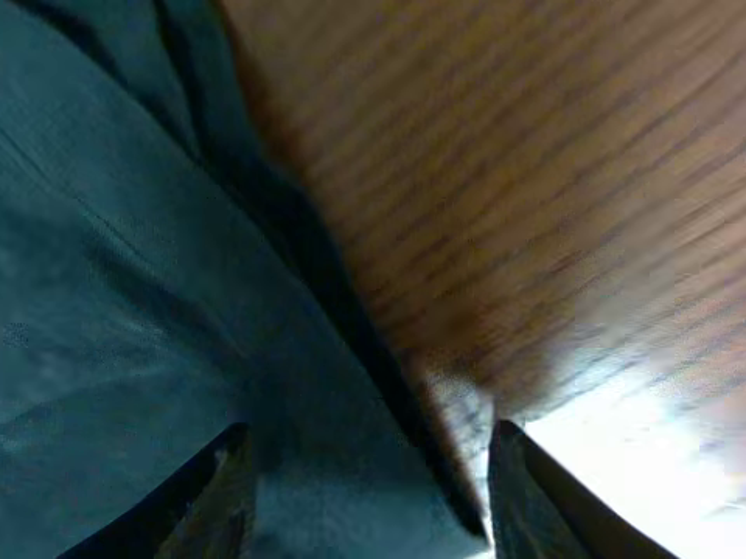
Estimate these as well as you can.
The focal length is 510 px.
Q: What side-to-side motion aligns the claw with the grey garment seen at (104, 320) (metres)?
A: Left by 0.054 metres
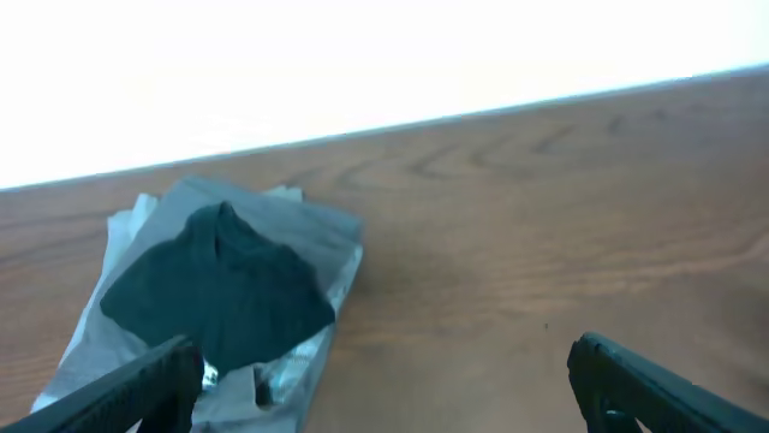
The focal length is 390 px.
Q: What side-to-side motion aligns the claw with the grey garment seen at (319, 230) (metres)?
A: Left by 0.083 metres
